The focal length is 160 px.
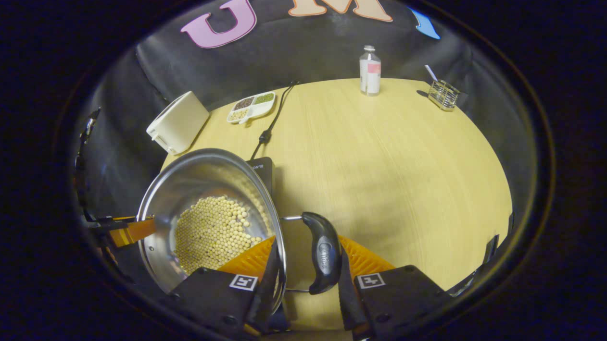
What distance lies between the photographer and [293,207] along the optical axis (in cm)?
26.4

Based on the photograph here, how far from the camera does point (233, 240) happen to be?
17.9 centimetres

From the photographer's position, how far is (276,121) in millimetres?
403

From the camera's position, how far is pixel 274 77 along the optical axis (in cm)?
48.5

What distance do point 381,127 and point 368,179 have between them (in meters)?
0.164

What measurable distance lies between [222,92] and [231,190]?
1.830 ft

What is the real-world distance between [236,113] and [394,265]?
0.591 meters

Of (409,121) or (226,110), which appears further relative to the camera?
(226,110)

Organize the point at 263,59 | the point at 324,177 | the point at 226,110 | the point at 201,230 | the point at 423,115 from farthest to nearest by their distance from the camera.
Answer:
the point at 226,110 > the point at 263,59 > the point at 423,115 > the point at 324,177 > the point at 201,230

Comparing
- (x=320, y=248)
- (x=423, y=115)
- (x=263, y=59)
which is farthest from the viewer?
(x=263, y=59)

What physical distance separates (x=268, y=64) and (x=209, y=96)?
0.976 feet

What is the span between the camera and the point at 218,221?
0.200 m

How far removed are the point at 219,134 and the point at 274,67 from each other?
1.119 ft

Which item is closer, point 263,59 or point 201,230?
point 201,230

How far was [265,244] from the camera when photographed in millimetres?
117

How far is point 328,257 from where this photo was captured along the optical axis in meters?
0.100

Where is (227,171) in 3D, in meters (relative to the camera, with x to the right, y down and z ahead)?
(-0.096, 0.001, 0.180)

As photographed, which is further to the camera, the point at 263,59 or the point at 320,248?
the point at 263,59

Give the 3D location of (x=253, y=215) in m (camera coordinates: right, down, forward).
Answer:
(-0.068, 0.069, 0.193)

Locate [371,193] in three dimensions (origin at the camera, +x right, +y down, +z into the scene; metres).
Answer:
(0.119, 0.046, 0.248)

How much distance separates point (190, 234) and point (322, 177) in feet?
0.877

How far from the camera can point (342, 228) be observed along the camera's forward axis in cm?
22.7

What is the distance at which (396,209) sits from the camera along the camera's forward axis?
0.729ft
